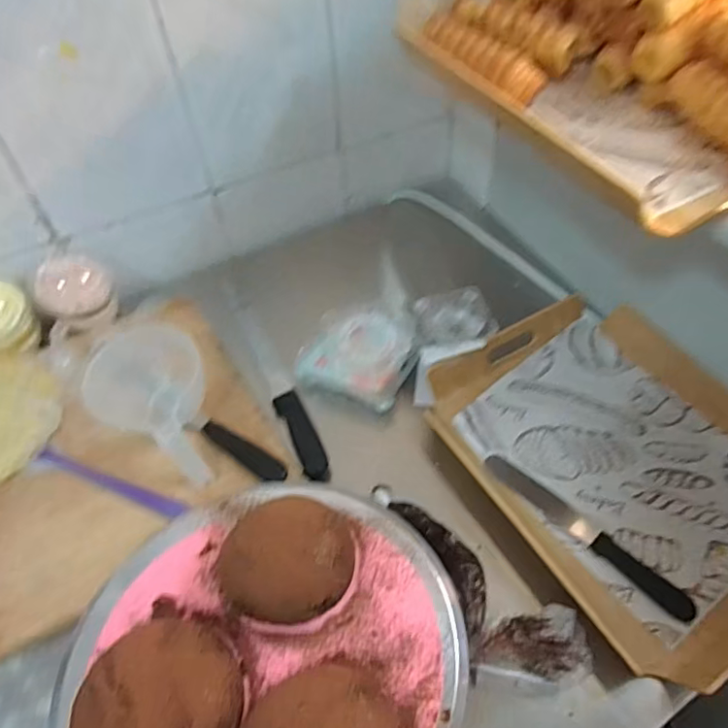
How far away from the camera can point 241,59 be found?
2.466 ft

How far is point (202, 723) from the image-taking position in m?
0.362

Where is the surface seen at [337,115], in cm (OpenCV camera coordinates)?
(-3.0, -34.3, 86.1)

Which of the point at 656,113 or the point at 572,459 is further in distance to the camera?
the point at 572,459

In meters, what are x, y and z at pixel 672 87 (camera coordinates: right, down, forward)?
(0.302, -0.266, 0.556)

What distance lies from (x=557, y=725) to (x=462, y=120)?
33.59 inches

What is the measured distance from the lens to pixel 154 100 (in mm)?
732

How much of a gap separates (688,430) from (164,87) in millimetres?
738

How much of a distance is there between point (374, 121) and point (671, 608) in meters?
0.763

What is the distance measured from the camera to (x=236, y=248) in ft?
2.973

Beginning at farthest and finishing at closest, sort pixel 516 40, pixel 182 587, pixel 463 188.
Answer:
1. pixel 463 188
2. pixel 516 40
3. pixel 182 587

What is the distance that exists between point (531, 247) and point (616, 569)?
51.0cm

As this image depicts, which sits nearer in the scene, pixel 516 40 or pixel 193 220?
pixel 516 40

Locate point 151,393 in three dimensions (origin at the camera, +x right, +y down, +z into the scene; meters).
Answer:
(-0.241, 0.039, 0.711)

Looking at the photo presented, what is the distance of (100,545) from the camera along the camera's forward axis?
0.613m

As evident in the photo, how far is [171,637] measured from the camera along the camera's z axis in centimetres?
39.6

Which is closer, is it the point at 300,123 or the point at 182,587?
the point at 182,587

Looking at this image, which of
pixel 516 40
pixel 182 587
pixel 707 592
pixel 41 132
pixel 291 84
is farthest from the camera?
pixel 291 84

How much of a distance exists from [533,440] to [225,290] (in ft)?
1.571

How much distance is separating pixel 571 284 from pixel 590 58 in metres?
0.296

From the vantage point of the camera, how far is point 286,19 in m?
0.747

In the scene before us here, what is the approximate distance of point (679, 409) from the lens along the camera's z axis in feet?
2.227

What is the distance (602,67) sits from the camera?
61.2cm
